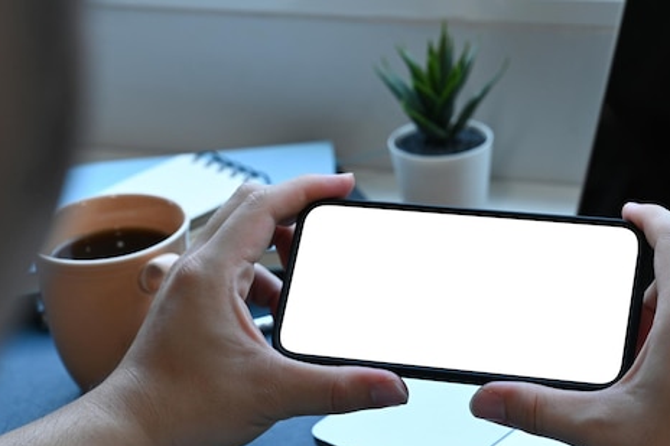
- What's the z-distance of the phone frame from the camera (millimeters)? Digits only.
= 608
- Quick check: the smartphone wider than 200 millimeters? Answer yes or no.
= No.
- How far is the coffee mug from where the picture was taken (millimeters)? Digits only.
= 680
